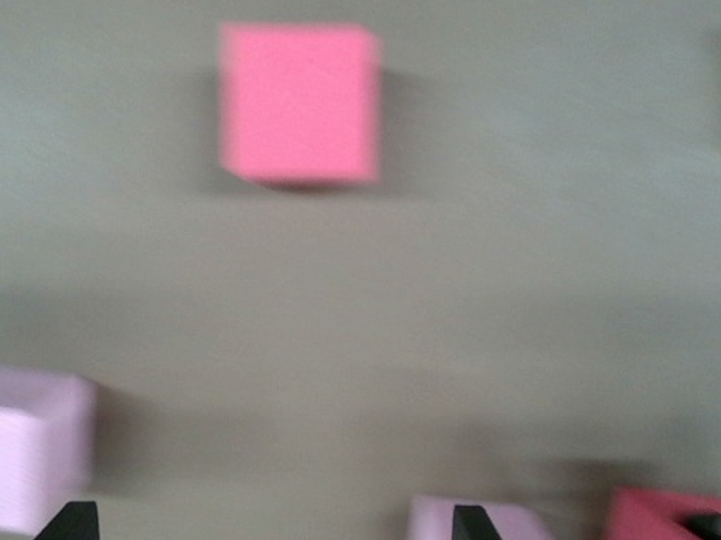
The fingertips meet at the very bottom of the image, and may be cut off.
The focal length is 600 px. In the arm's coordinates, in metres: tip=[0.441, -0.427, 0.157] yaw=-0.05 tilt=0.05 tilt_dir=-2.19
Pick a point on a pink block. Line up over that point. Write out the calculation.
Pink block: pixel (299, 81)
Spot straight below the gripper: (301, 387)
Gap right in the image ≈ 0.006 m
Gap up in the image ≈ 0.144 m
Image right, in the arm's axes = (cos(yaw), sin(yaw)) = (cos(-0.05), sin(-0.05)) = (0.999, -0.050)
Image up, in the arm's axes = (-sin(yaw), cos(yaw)) = (0.050, 0.999)
Move = gap right · image right + gap up · image up = 0.006 · (0.999, -0.050) + 0.144 · (0.050, 0.999) = (0.013, 0.144) m
New position = tip + move = (0.441, -0.427) + (0.013, 0.144) = (0.454, -0.283) m
Length of the move = √(0.013² + 0.144²) = 0.145 m
Lined up to begin with (within 0.02 m)? 0.145 ≥ 0.02, so no
